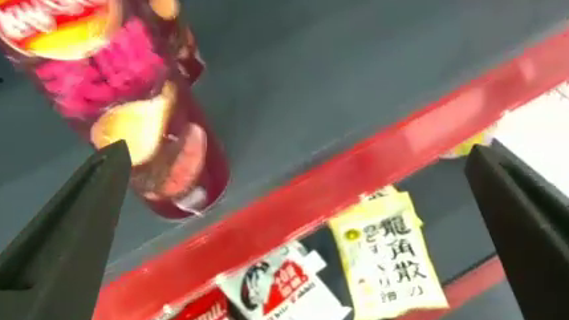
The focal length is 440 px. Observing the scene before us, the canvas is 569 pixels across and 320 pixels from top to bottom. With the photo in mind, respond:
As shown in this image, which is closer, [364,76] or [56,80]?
[56,80]

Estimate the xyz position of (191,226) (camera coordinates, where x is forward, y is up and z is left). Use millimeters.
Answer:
(282, -44, 61)

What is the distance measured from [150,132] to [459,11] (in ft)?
0.859

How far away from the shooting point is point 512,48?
311mm

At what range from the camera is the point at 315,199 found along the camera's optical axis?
0.299 metres

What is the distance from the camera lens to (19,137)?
397 mm

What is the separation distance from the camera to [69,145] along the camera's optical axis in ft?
1.217

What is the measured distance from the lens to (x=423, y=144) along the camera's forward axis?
12.29 inches

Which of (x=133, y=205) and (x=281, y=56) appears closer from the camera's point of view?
(x=133, y=205)

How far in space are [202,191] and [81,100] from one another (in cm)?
9.3

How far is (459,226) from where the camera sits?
67.6cm

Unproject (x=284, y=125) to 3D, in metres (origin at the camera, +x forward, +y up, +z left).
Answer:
(0.315, 0.024, 0.000)

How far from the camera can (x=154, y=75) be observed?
0.685ft

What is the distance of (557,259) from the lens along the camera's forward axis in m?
0.087

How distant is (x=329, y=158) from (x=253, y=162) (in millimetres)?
51

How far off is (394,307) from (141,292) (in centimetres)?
42.3

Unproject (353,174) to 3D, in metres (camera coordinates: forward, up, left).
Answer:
(0.301, -0.011, -0.047)

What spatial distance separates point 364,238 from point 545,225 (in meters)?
0.588

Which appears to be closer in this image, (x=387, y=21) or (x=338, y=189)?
(x=338, y=189)

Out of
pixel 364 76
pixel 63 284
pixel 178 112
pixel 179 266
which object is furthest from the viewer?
pixel 364 76

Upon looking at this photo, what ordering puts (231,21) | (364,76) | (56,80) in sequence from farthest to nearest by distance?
(231,21)
(364,76)
(56,80)

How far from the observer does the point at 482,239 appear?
2.161ft

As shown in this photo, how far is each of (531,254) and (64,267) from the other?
0.098 meters
